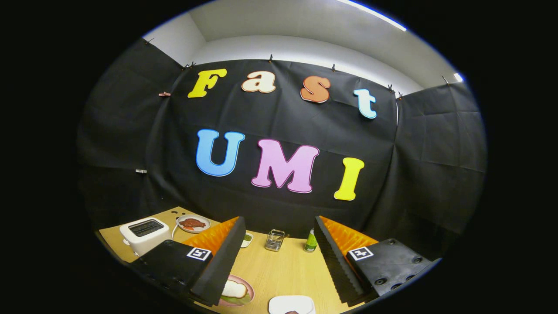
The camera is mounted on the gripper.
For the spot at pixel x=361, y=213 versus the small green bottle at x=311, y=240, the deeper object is the spot at pixel x=361, y=213.
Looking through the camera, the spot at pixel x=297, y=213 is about 78.3cm away.
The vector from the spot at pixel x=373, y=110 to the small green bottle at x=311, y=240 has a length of 101.4cm.
